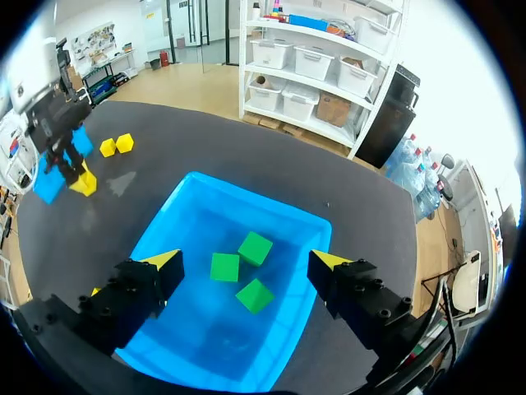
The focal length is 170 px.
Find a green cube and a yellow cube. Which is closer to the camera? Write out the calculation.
Green cube: at (255, 248), depth ≈ 18.3 cm
Yellow cube: at (125, 141), depth ≈ 29.7 cm
Comparison: 18.3 < 29.7
Answer: green cube
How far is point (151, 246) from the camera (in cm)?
15.6
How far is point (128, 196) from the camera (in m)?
0.251
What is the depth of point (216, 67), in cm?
257.8
